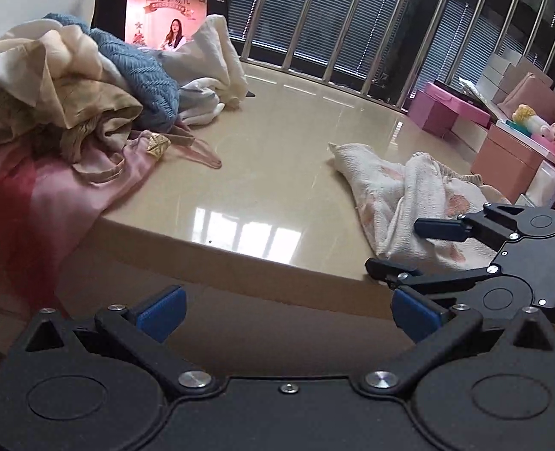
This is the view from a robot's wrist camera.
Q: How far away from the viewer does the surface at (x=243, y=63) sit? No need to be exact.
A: 83 cm
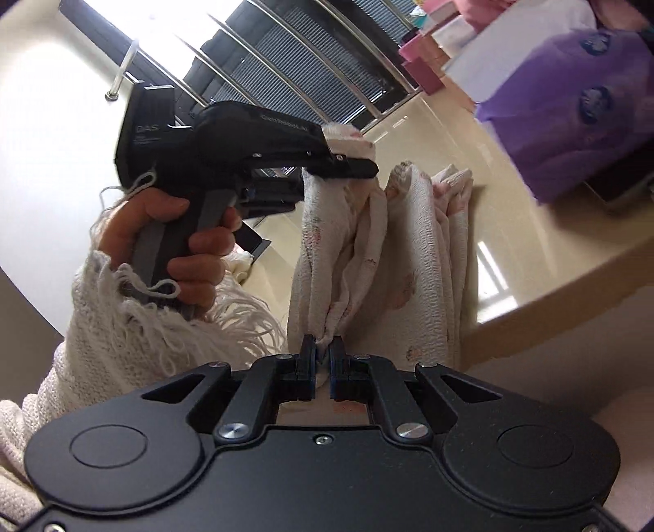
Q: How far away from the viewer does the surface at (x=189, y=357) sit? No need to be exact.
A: 16 cm
